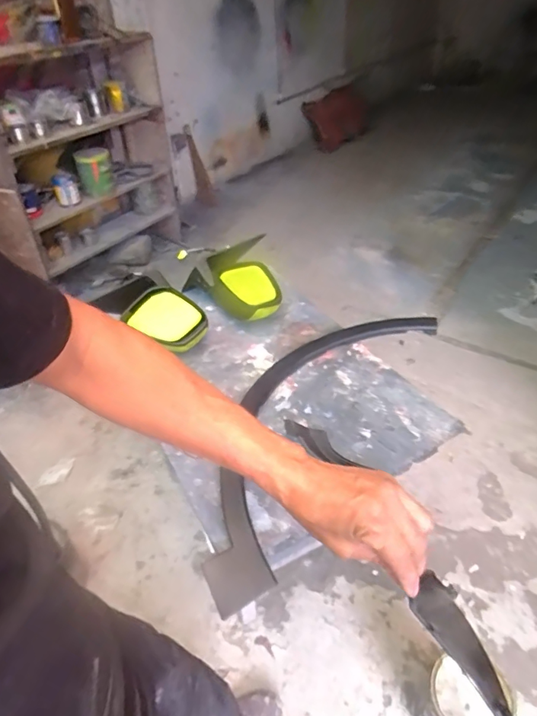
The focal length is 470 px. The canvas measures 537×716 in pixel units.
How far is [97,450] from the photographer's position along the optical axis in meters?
1.676

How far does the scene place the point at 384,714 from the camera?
107.0 centimetres

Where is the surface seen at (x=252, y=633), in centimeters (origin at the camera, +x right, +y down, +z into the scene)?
(-4.0, 70.2, 119.3)

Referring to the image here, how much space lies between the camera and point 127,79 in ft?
7.275

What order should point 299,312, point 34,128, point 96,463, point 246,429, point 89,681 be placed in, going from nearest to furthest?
point 89,681
point 246,429
point 299,312
point 96,463
point 34,128

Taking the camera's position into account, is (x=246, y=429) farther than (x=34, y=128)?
No

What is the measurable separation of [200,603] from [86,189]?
70.38 inches

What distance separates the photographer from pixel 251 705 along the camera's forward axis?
1.061 m

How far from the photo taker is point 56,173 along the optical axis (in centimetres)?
208.2

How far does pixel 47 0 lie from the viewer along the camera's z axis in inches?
70.99

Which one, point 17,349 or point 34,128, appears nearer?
point 17,349

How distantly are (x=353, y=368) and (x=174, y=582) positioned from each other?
2.633ft

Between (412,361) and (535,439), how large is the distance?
512mm

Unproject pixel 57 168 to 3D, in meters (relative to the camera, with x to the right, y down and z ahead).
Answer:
(-0.941, -0.845, 2.087)

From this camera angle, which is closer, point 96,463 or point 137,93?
point 96,463

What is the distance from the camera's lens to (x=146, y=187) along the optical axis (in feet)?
7.815

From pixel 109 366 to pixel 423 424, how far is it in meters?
0.704

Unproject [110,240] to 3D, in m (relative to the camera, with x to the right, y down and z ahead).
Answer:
(-0.834, -0.621, 2.469)

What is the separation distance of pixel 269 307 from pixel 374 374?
0.972ft

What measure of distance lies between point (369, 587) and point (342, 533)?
3.349ft

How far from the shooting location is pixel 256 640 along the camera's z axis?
118.5cm

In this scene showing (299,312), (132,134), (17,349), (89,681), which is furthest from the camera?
(132,134)

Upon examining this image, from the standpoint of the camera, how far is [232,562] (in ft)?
2.421
